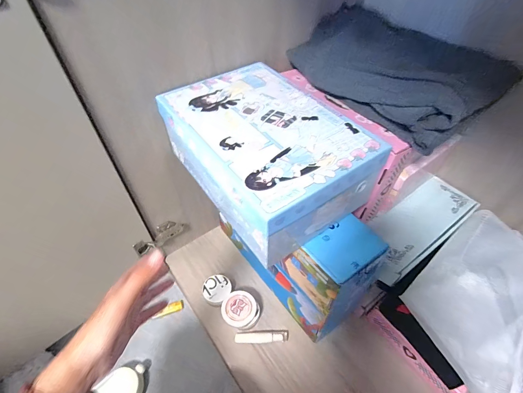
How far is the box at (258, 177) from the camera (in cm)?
45.8
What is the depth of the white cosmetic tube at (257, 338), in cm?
60.3
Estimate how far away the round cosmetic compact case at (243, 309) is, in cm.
62.3
